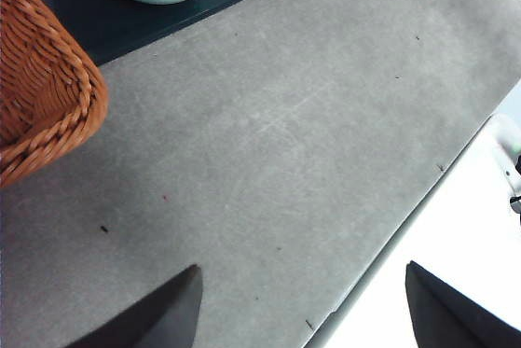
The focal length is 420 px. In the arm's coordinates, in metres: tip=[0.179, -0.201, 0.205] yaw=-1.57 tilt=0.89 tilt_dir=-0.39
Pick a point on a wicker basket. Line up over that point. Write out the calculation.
Wicker basket: at (52, 88)
Spot straight below the gripper: (187, 333)
Offset right in the picture ≈ -0.101 m
Offset up in the picture ≈ 0.126 m
Picture right, in the arm's axes = (cos(yaw), sin(yaw)) = (cos(-1.57), sin(-1.57)) = (0.001, -1.000)
Picture up, in the arm's axes = (-sin(yaw), cos(yaw)) = (1.000, 0.001)
Move = offset right × picture right + offset up × picture up = -0.101 × (0.001, -1.000) + 0.126 × (1.000, 0.001) = (0.126, 0.101) m
Target = tip + move = (0.179, -0.201) + (0.126, 0.101) = (0.305, -0.100) m
Length of the move = √(0.126² + 0.101²) = 0.161 m
Lined up to begin with (within 0.02 m)? 0.161 ≥ 0.02, so no
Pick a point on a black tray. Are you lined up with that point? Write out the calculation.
Black tray: at (110, 25)
Spot straight below the gripper: (187, 333)
Offset right in the picture ≈ -0.084 m
Offset up in the picture ≈ 0.212 m
Picture right, in the arm's axes = (cos(yaw), sin(yaw)) = (cos(-1.57), sin(-1.57)) = (0.001, -1.000)
Picture up, in the arm's axes = (-sin(yaw), cos(yaw)) = (1.000, 0.001)
Move = offset right × picture right + offset up × picture up = -0.084 × (0.001, -1.000) + 0.212 × (1.000, 0.001) = (0.212, 0.084) m
Target = tip + move = (0.179, -0.201) + (0.212, 0.084) = (0.391, -0.117) m
Length of the move = √(0.212² + 0.084²) = 0.228 m
Lined up (within 0.02 m)? 0.228 ≥ 0.02, so no
